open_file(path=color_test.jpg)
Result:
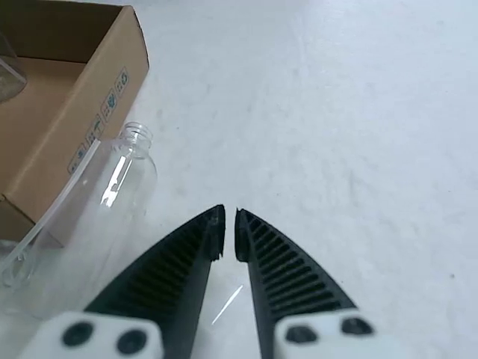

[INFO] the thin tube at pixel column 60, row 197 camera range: 16.5 cm.
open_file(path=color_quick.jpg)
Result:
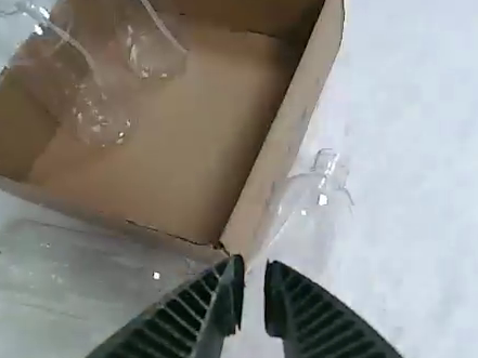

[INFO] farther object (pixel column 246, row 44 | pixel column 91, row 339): Pixel column 246, row 44.
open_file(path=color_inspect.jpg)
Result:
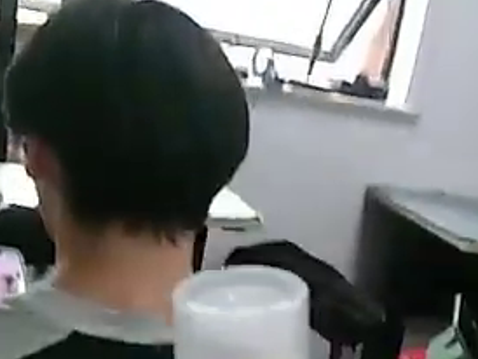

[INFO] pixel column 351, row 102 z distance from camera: 238.7 cm.
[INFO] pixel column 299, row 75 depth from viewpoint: 227.8 cm.
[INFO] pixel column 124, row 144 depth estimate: 55.3 cm.
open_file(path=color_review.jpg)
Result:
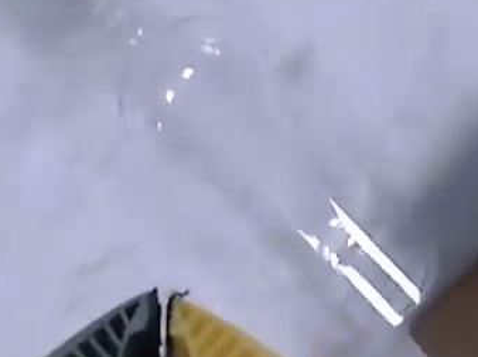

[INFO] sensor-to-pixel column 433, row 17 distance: 20.8 cm.
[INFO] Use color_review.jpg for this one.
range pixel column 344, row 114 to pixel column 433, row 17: 4.1 cm.
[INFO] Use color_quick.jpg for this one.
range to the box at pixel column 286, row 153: 25.4 cm.
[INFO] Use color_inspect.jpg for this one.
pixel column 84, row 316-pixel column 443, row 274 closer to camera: Pixel column 84, row 316.
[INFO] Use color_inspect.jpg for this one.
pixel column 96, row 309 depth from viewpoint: 56.1 cm.
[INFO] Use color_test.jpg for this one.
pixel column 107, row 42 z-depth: 19.5 cm.
